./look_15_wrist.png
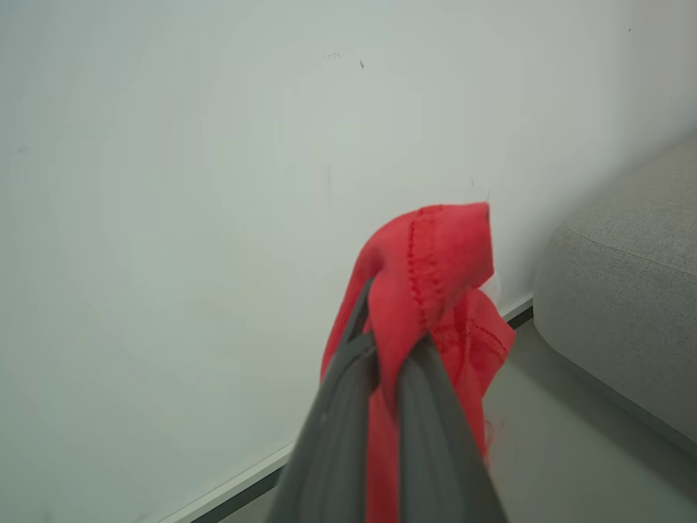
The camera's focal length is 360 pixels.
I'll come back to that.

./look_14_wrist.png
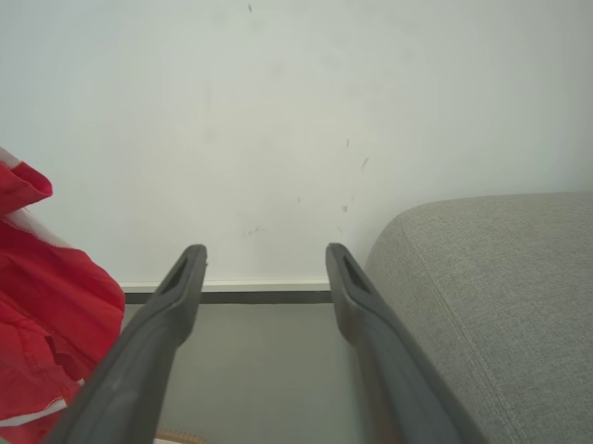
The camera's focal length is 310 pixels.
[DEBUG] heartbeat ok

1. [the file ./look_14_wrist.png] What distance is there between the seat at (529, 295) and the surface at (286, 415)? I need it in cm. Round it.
Around 43 cm, point to point.
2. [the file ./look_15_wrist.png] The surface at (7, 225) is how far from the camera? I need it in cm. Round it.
37 cm from the camera.
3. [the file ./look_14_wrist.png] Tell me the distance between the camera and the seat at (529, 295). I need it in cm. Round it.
Maybe 26 cm.
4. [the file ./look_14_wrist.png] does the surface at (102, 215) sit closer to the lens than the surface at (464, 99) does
no
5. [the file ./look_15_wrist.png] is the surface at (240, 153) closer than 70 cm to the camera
yes
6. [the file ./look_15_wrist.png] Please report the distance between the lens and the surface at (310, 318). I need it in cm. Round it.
Somewhere near 55 cm.
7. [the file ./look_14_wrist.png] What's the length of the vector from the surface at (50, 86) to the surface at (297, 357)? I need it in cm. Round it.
It's about 69 cm.
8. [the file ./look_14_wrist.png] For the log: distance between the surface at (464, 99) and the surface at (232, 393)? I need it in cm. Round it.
roughly 66 cm
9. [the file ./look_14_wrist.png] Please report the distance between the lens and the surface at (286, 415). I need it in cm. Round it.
About 51 cm from the camera.
